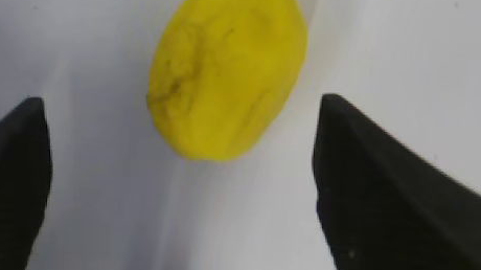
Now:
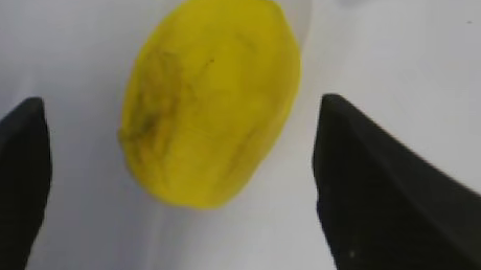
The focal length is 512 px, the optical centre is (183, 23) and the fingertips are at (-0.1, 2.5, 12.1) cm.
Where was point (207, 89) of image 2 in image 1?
[227, 55]
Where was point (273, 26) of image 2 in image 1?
[284, 4]
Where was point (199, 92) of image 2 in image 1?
[220, 57]
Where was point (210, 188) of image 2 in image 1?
[227, 142]
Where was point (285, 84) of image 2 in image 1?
[294, 55]
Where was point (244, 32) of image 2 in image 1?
[259, 8]
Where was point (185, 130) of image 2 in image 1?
[207, 89]
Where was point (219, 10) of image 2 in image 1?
out of view
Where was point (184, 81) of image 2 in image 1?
[207, 47]
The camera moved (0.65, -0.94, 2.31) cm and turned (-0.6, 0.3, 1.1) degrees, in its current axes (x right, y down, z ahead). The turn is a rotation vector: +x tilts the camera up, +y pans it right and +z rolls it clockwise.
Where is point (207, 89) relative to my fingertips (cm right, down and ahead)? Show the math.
Match in image 1: (227, 55)
Lens distortion: small
With the camera's turn undone = (227, 55) rotated by (0.6, -0.3, -1.1) degrees = (225, 49)
Disparity in y = 49 - 89 = -40 px
Pixels from centre = 49 - 23 = 26 px
Depth = (focal length * move down - pixels from centre * move ahead) / disparity = (512 * (-0.94) - 26 * 2.31) / (-40) = (-481.28 - 60.06) / (-40) = -541.34 / (-40) = 13.5 cm
Right of the camera = (x - centre x) * depth / focal length = (207 - 183) * 13.5 / 512 = 0.6 cm
Down from the camera = (y - centre y) * depth / focal length = (89 - 23) * 13.5 / 512 = 1.7 cm
From the fingertips = (right, down, depth) - fingertips = (0.6, 1.7, 13.5) - (-0.1, 2.5, 12.1) = (0.7, -0.8, 1.4) cm
Is that point where the fingertips would close? no
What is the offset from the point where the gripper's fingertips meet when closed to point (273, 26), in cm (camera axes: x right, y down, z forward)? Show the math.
Match in image 1: (284, 4)
Lens distortion: small
With the camera's turn undone = (284, 4) rotated by (0.6, -0.3, -1.1) degrees = (281, -3)
Disparity in y = -3 - 26 = -29 px
Pixels from centre = -3 - 23 = -26 px
Depth = (focal length * move down - pixels from centre * move ahead) / disparity = (512 * (-0.94) - (-26) * 2.31) / (-29) = (-481.28 - (-60.06)) / (-29) = -421.22 / (-29) = 14.5 cm
Right of the camera = (x - centre x) * depth / focal length = (273 - 183) * 14.5 / 512 = 2.5 cm
Down from the camera = (y - centre y) * depth / focal length = (26 - 23) * 14.5 / 512 = 0.1 cm
From the fingertips = (right, down, depth) - fingertips = (2.5, 0.1, 14.5) - (-0.1, 2.5, 12.1) = (2.6, -2.4, 2.4) cm
Is that point where the fingertips would close? no
